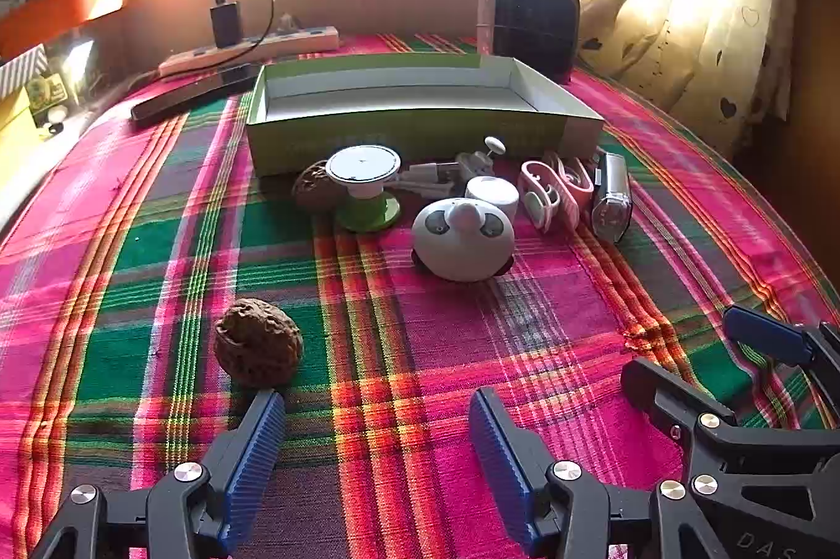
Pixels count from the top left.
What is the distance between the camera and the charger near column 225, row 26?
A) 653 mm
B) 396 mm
B
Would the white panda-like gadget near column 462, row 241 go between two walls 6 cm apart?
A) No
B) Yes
B
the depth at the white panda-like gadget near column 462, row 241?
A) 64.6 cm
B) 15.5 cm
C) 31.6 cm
B
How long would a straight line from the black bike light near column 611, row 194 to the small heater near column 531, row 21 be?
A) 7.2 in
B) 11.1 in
B
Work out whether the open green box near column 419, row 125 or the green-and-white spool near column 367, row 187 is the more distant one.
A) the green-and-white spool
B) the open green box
B
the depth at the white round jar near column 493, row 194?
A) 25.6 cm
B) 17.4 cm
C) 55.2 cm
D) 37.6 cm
B
